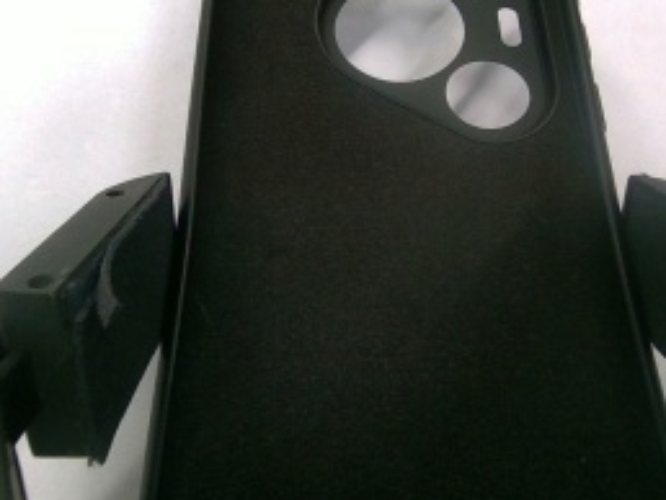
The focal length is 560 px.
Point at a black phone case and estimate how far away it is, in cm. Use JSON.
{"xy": [409, 362], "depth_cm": 8.1}
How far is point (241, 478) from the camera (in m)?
0.07
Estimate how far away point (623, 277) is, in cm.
8.5
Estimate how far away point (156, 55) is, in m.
0.14
